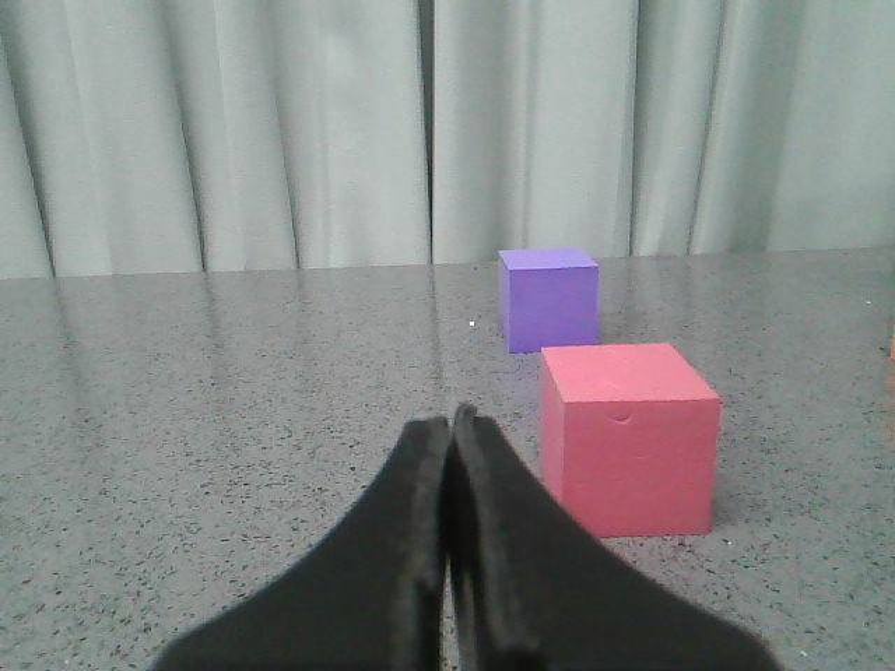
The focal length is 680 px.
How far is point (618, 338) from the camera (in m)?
0.495
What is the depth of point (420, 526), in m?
0.082
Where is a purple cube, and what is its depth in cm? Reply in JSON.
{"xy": [548, 285], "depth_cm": 46.1}
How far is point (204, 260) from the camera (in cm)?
73.1
